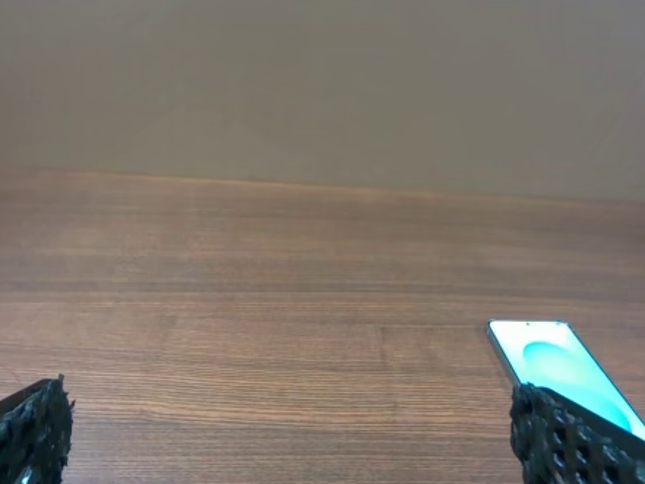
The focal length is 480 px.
**the depth at the surface at [603, 377] (cm)? Leave out the unit.**
35.0

**Can you tell how far the surface at [439, 221] is from the camera (cm)? Leave out the unit.**
56.7

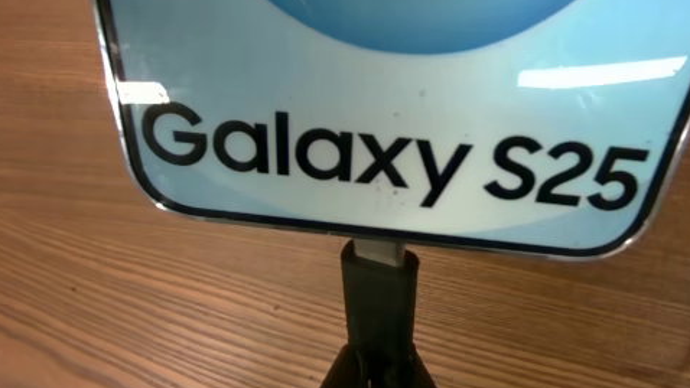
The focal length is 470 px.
**the depth at the surface at [287, 345] (cm)? Leave out the unit.**
33.1

**Can you tell how far the surface at [374, 173] is from the camera (cm)? Leave out the unit.**
6.1

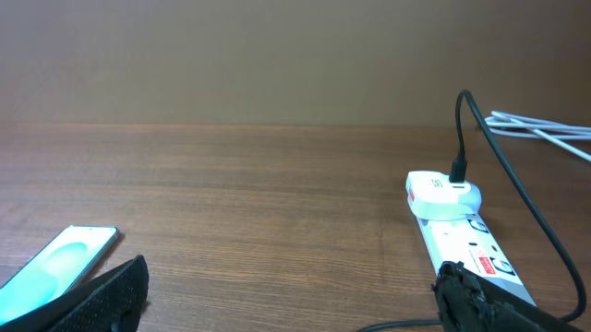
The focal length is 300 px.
**the depth at the surface at [573, 148] (cm)? Leave out the unit.**
49.0

**Can you tell how far the surface at [526, 118] is from the camera (cm)? Leave out the unit.**
57.5

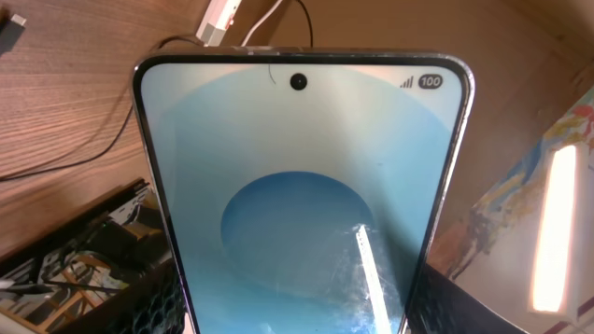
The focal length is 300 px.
**the depth at the surface at [269, 118] (cm)? Leave out the unit.**
6.7

**Can you tell how far the surface at [261, 283] is from the camera (cm)? Leave out the unit.**
8.8

